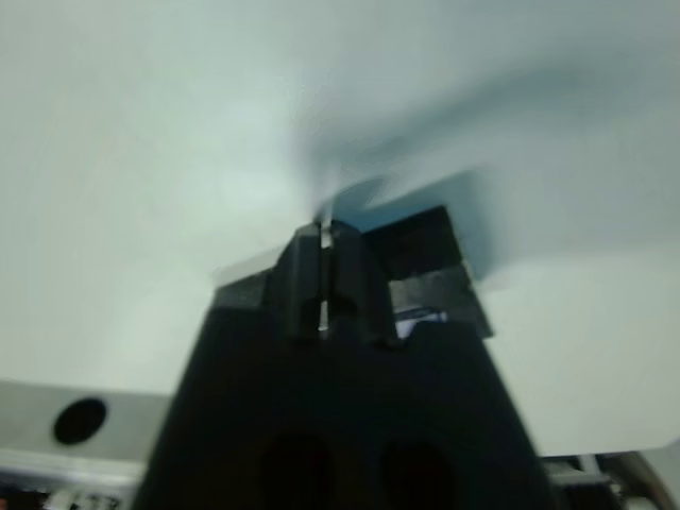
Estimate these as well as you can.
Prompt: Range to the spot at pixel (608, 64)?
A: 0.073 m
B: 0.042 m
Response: A: 0.073 m

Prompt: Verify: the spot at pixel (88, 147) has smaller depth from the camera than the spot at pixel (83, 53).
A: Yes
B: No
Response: B: No

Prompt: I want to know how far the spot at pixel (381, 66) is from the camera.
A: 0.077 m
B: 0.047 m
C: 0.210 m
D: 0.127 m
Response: A: 0.077 m

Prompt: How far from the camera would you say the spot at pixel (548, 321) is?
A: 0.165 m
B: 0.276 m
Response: A: 0.165 m

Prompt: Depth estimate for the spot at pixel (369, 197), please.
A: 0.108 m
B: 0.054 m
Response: A: 0.108 m

